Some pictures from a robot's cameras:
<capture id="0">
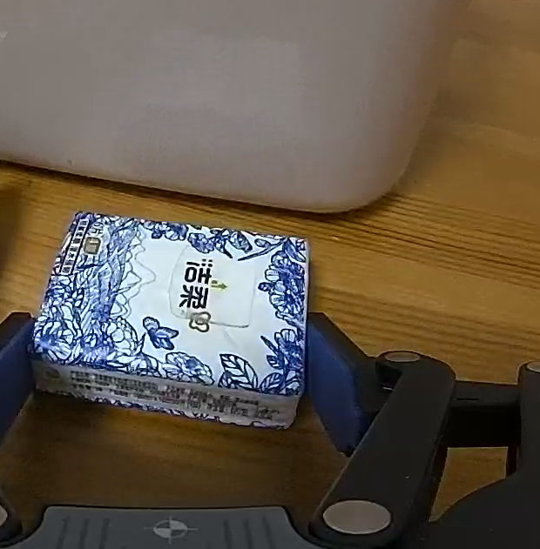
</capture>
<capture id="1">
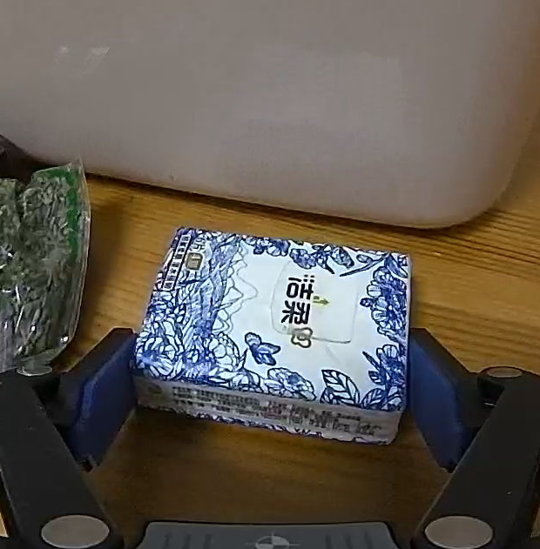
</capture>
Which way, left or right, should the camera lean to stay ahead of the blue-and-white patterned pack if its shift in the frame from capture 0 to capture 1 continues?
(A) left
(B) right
(B)
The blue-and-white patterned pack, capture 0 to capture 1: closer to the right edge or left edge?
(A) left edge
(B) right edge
(B)
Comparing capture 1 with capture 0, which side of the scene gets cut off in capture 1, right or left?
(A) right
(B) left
(A)
